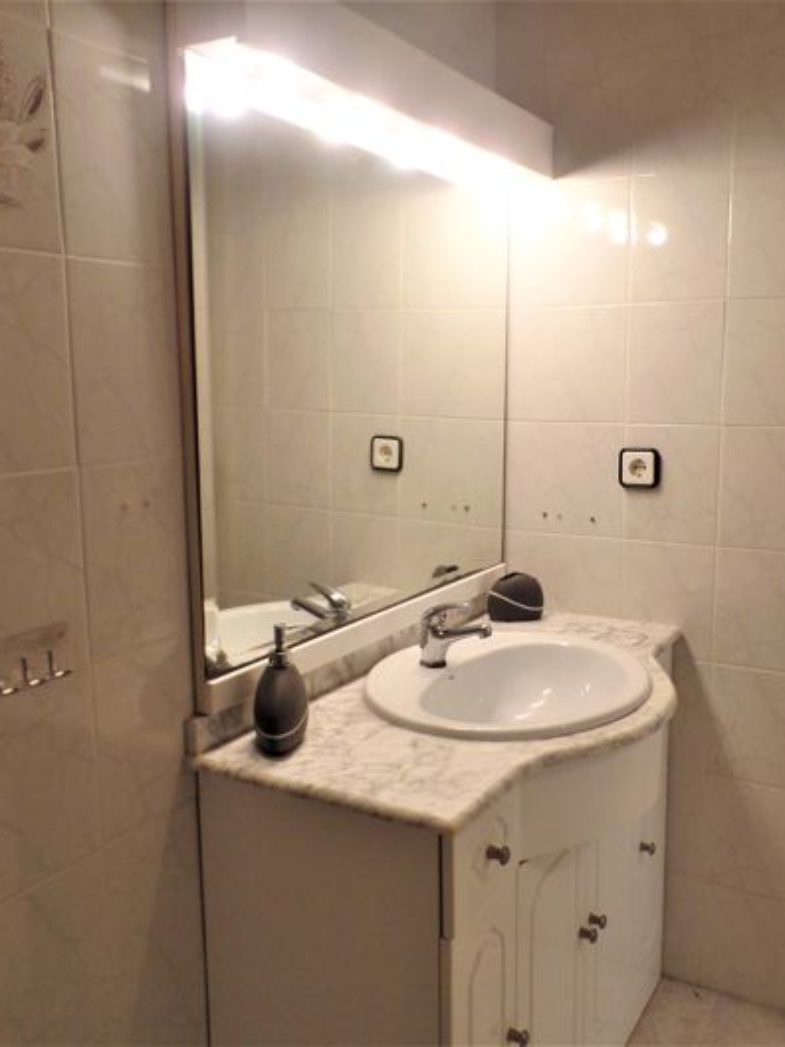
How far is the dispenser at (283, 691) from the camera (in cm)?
136.2
